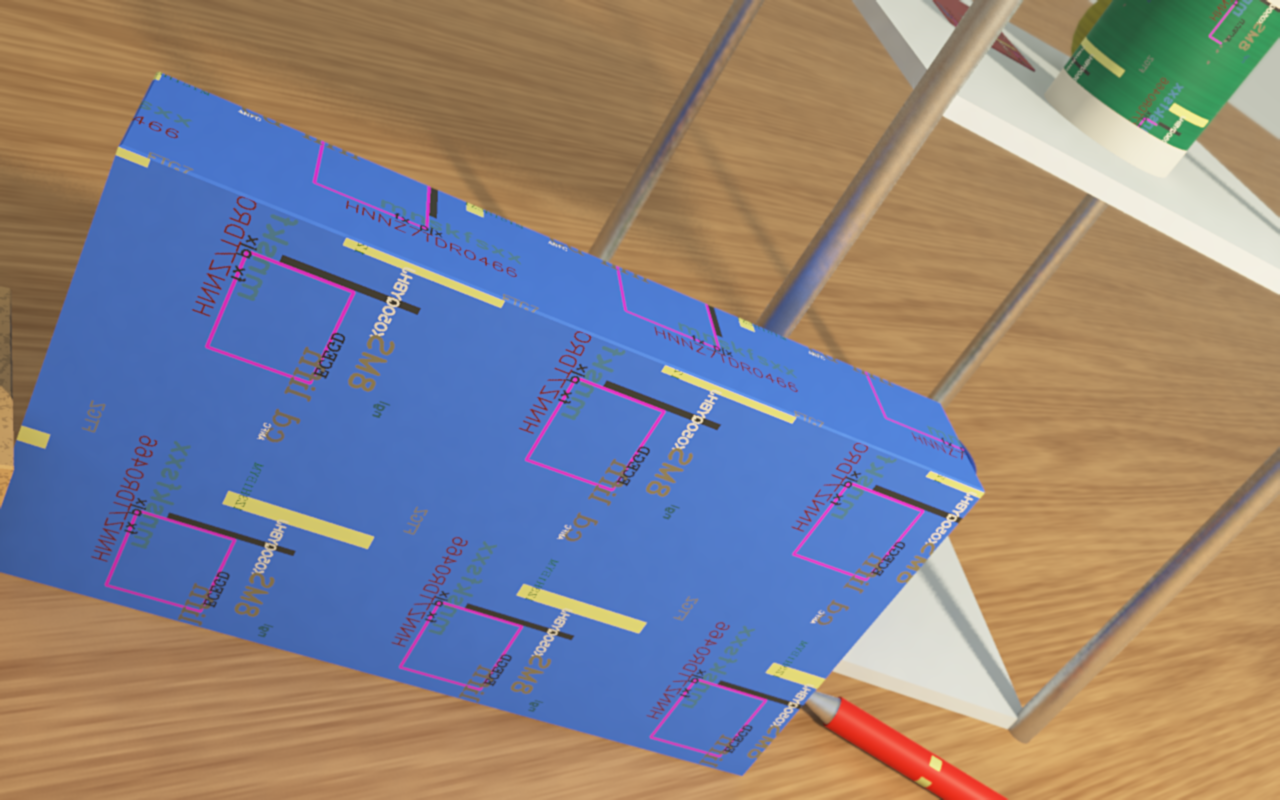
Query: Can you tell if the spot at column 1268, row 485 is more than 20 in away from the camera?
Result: Yep.
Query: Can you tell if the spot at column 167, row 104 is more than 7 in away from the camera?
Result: Yep.
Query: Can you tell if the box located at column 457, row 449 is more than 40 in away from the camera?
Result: Nope.
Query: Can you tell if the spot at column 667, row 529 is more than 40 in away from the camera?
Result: Nope.
